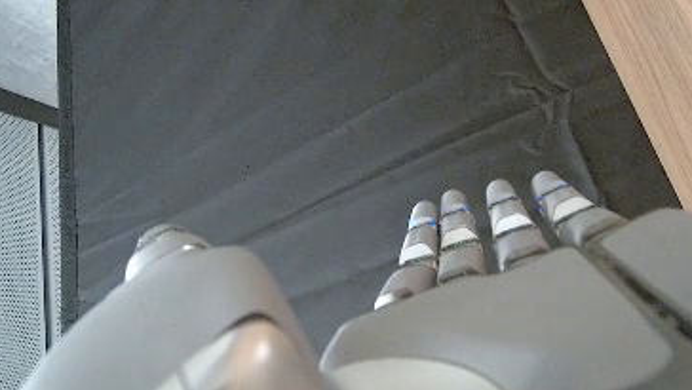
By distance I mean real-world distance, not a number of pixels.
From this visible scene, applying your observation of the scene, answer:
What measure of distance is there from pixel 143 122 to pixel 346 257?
0.433 m

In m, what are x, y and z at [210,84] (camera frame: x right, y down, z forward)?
(-0.215, -0.166, 0.709)

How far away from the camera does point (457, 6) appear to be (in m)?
0.555

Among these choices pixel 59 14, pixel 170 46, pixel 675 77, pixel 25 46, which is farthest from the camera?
pixel 25 46

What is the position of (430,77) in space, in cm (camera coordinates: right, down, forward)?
(11.6, -14.6, 55.2)

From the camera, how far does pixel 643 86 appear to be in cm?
40.3

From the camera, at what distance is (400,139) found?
554 millimetres

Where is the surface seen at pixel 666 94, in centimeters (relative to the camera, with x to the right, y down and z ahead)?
(30.5, -8.8, 36.4)

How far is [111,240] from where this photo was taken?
0.724m

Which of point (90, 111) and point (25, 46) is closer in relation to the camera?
point (90, 111)

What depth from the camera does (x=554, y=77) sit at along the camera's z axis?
485 mm

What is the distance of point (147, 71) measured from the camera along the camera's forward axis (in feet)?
2.541

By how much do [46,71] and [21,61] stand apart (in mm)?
63

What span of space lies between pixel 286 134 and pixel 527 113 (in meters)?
0.337

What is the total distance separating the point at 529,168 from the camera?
478mm

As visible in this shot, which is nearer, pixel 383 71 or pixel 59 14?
pixel 383 71

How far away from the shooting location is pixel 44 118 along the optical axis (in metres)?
1.552

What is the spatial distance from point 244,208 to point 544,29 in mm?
467

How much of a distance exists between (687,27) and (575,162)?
0.181 meters

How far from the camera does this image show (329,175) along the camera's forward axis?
58.6 cm

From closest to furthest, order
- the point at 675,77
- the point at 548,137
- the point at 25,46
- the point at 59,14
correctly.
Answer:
the point at 675,77, the point at 548,137, the point at 59,14, the point at 25,46

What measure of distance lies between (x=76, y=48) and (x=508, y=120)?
0.817 meters

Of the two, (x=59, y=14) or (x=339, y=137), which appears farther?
(x=59, y=14)
